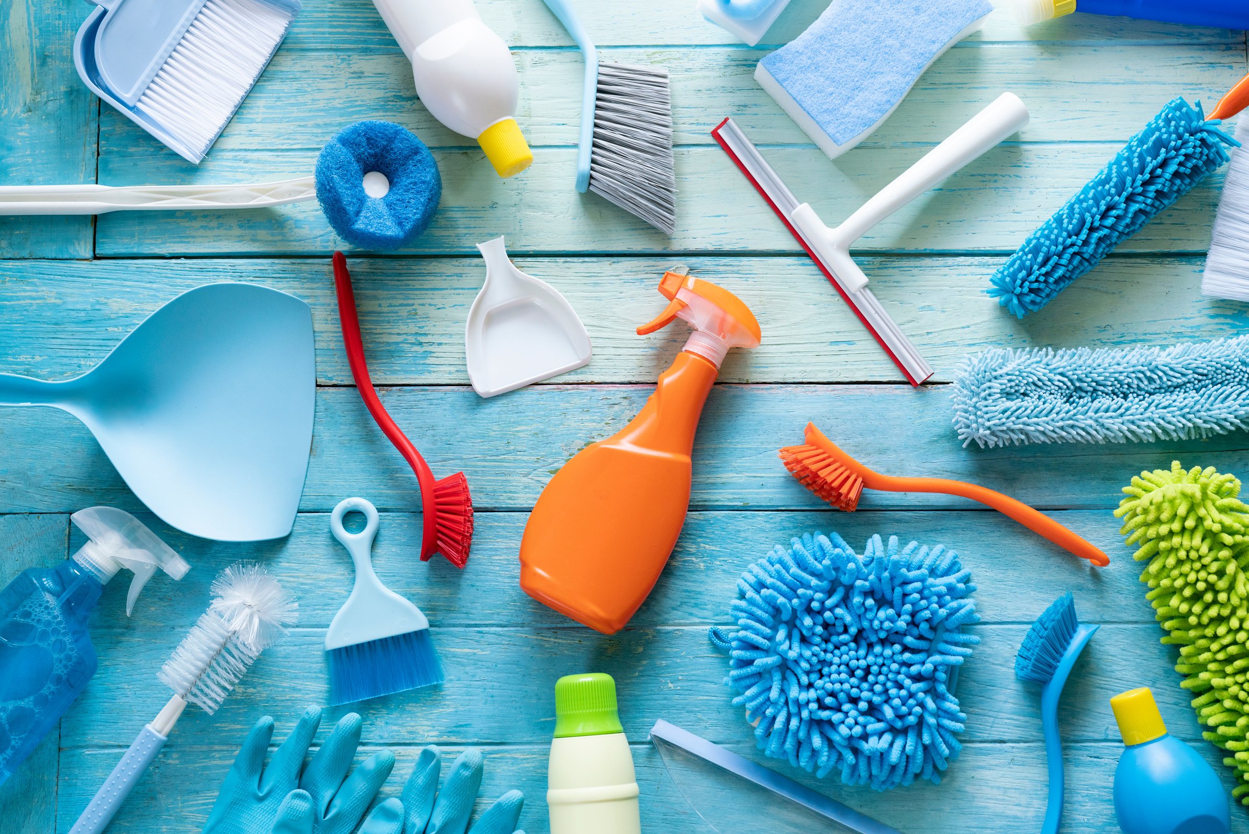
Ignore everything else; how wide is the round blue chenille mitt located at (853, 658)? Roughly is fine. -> 18 centimetres
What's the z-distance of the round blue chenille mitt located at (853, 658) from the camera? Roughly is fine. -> 71 centimetres
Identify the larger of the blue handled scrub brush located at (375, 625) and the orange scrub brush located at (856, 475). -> the orange scrub brush
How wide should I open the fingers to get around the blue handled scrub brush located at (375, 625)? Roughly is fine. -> 7 centimetres
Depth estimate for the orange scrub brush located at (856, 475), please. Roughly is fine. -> 75 centimetres
